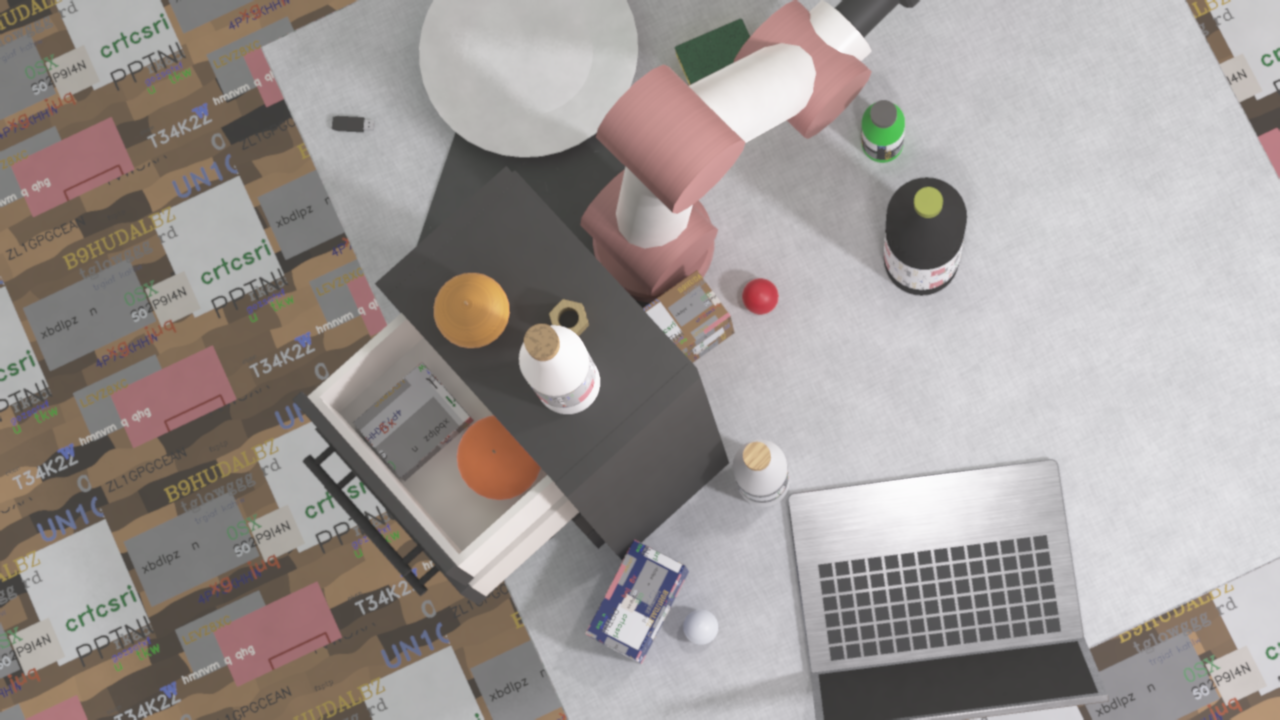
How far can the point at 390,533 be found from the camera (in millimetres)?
3947

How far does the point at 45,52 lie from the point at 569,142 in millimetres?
1111

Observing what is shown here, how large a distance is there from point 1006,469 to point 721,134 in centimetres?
57.8

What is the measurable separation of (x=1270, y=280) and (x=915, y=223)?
49.8cm

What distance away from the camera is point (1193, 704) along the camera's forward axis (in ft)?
12.560

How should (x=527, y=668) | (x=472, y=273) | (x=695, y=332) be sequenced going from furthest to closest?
(x=527, y=668) → (x=695, y=332) → (x=472, y=273)

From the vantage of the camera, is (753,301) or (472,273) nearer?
(472,273)

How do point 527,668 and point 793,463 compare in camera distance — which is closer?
point 793,463

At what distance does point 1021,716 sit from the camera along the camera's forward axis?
384.3 cm

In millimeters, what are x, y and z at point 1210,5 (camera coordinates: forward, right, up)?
(3983, 804, 500)

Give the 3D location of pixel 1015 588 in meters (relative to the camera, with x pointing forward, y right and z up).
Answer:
(3.218, 0.428, -0.260)

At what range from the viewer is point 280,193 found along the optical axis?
4039 mm

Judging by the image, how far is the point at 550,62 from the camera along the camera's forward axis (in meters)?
3.364

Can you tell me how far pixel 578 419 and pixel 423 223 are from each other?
30.00 inches

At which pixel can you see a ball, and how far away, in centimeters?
[700,627], 320.9 centimeters

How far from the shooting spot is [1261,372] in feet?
10.659

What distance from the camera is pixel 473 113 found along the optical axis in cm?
335.3

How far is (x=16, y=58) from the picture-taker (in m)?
4.101
